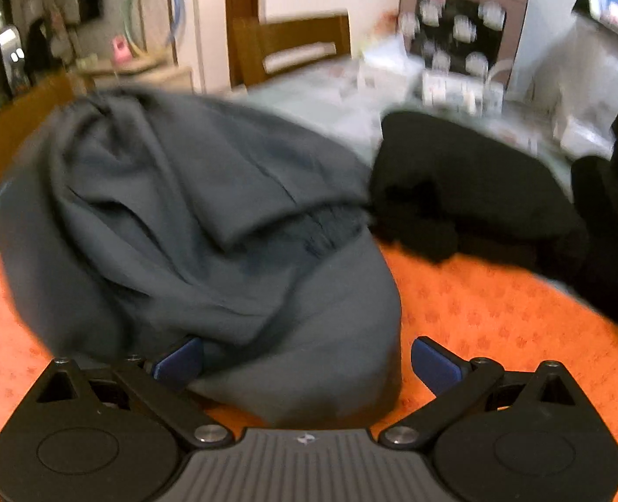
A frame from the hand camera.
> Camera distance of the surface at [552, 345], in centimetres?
roughly 19.4 cm
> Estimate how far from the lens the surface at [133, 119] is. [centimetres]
roughly 22.0 cm
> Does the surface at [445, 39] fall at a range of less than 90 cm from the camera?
yep
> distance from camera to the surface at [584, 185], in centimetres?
roughly 29.1 cm
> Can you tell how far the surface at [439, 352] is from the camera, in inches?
roughly 4.0 in
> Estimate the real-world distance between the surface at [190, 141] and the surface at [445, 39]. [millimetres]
roughly 641 mm
